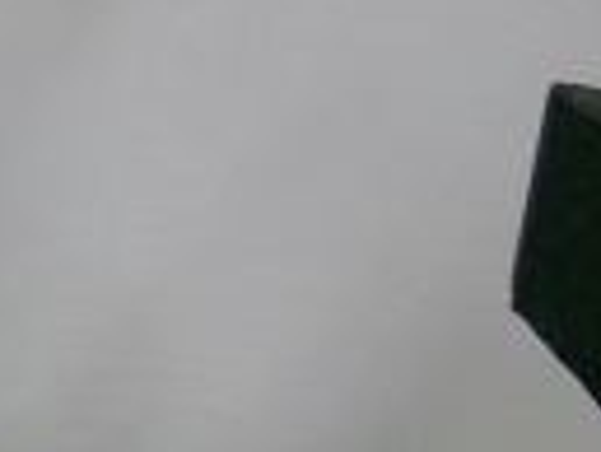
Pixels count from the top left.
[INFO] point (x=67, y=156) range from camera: 9.4 inches
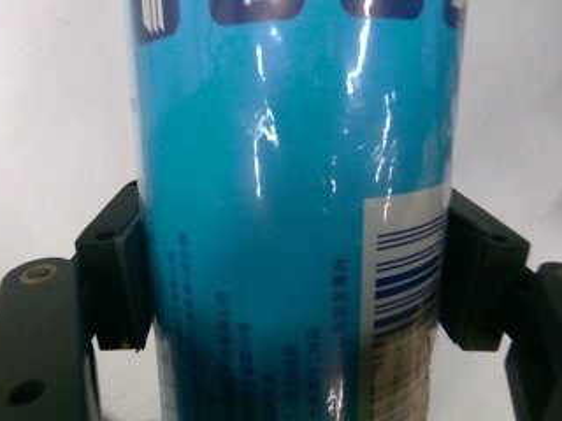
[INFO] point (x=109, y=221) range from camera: 3.1 inches
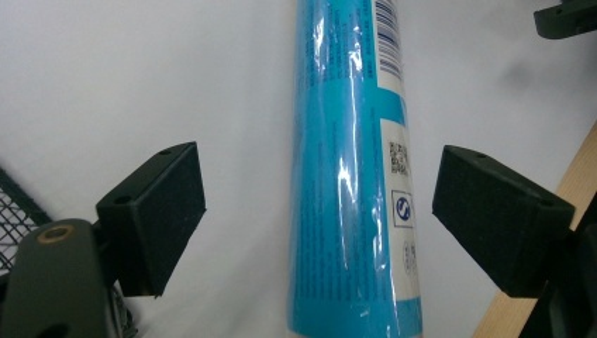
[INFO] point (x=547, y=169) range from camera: 7.5 inches
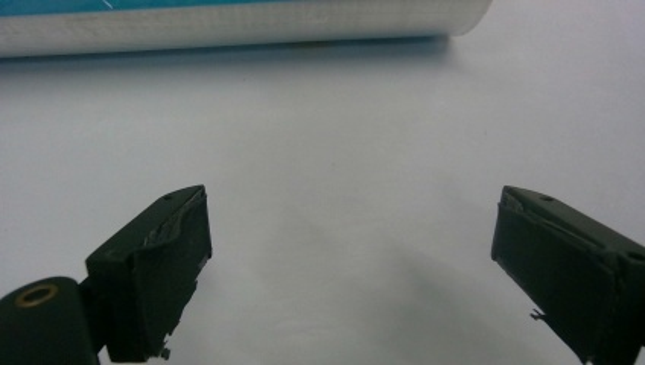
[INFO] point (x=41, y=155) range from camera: 5.2 inches
